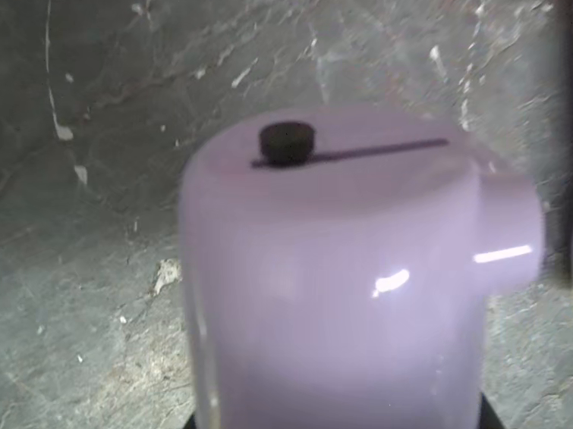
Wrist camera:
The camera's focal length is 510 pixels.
Checking: how far is the spot at 275,74 from my camera right now in centimeters? Tell me briefly.

Approximately 16.1cm.

What distance is the spot at 43,239 from the camera at in centimeters? Tell me briefly.

Around 16.4cm.

Depth reading at the spot at 190,139 in centimeters? Tell me briefly.

16.3cm or so.

Could you estimate how far the spot at 539,333 is from the camera in centimeters? Answer in a sentence.

The spot at 539,333 sits about 19.6cm away.

distance from camera to the spot at 0,8 in centimeters? Answer in a sentence.

The depth is 14.8cm.

how far is the spot at 389,20 from the spot at 263,109 in real life
Use centimeters. Tell me briefly.

Approximately 5.1cm.

